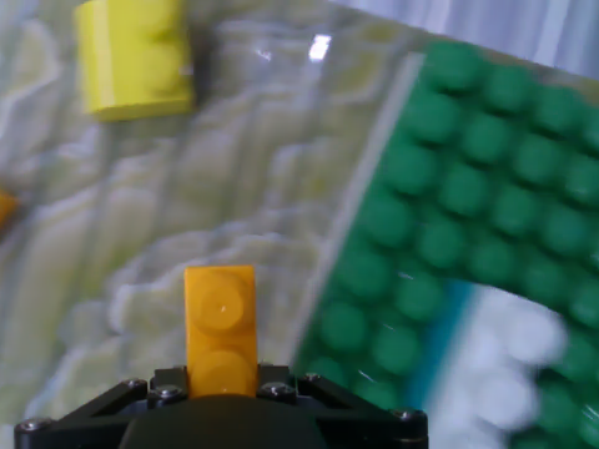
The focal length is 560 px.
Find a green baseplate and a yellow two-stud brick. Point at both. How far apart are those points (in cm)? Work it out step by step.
Green baseplate: at (493, 210), depth ≈ 31.5 cm
Yellow two-stud brick: at (135, 62), depth ≈ 32.2 cm
Offset across the image ≈ 21.8 cm
Depth offset = 32.2 - 31.5 = 0.7 cm
Straight-line distance = √(offset across the image² + depth offset²) = √(21.8² + 0.7²) = 21.8 cm
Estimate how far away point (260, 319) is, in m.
0.367
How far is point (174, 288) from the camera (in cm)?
36.4
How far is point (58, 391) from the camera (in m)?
0.359
